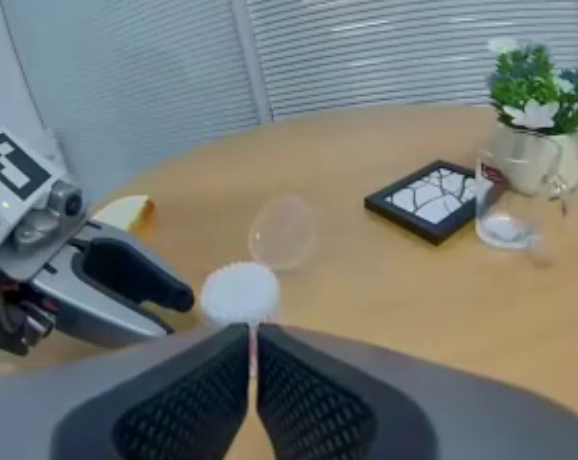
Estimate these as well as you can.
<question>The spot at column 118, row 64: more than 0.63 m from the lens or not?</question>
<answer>Yes</answer>
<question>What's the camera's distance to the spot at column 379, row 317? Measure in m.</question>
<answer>0.262 m</answer>
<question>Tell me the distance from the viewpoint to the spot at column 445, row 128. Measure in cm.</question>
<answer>57.9 cm</answer>
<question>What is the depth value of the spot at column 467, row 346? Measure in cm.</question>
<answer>22.1 cm</answer>
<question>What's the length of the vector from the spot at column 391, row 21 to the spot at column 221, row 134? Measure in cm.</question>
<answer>68.9 cm</answer>
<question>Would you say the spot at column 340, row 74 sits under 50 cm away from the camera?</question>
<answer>No</answer>
